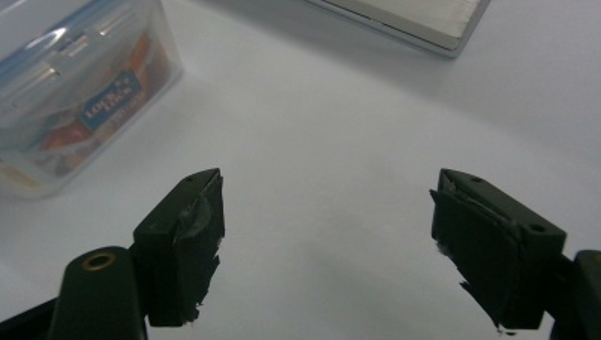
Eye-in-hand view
Estimate the distance from the camera to the spot at pixel 409,80.

8.2 inches.

What depth does the camera see the spot at pixel 553,241 at?

The depth is 2.5 inches.

Estimate the distance from the camera to the spot at pixel 400,243.

Around 6.2 inches.

